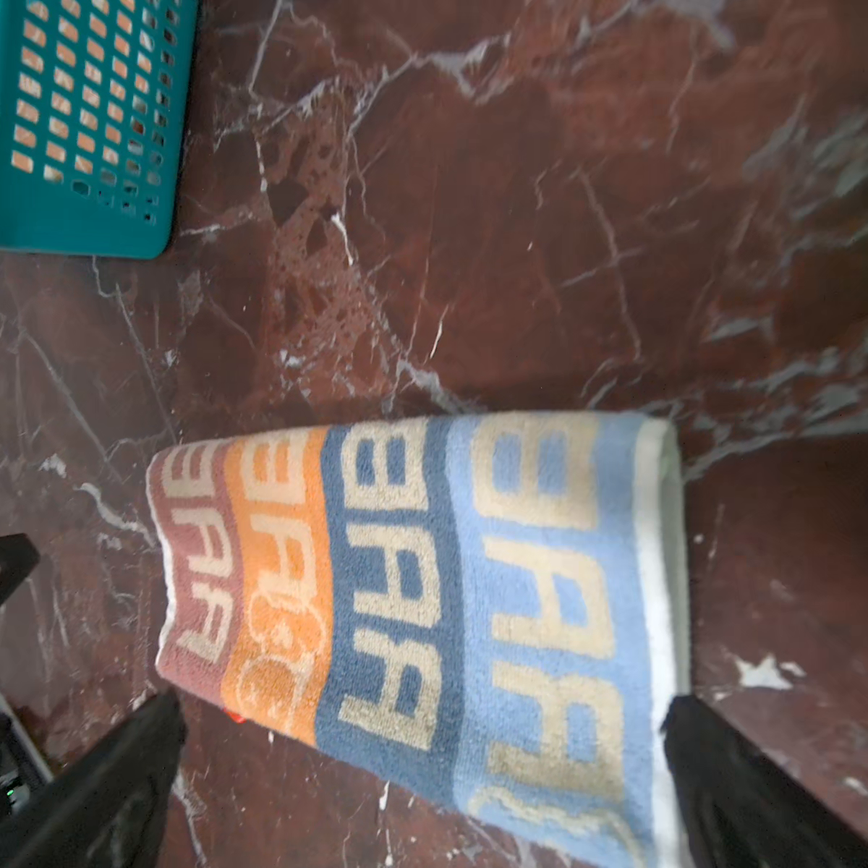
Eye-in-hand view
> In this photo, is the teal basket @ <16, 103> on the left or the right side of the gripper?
left
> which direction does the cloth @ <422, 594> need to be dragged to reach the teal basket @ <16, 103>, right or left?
left
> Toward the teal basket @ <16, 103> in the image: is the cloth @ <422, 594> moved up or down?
up
